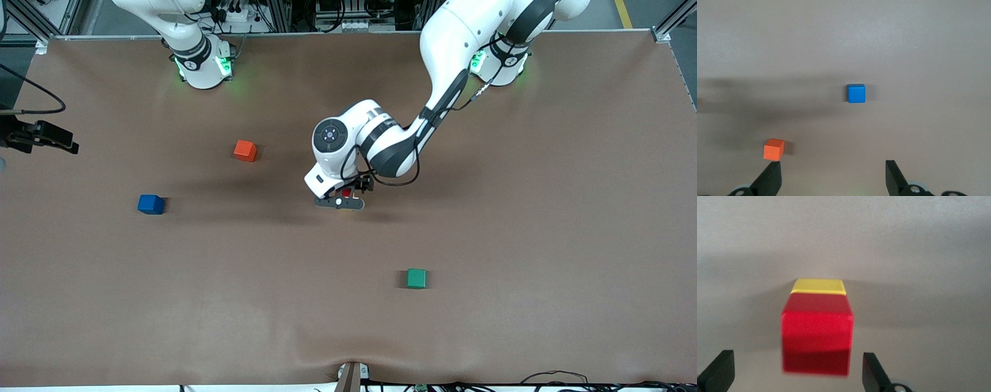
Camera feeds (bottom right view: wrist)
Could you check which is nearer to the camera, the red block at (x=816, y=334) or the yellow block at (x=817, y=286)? That's the red block.
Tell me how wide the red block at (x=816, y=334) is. It measures about 50 mm.
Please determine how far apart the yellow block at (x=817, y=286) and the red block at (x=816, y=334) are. About 66 mm.
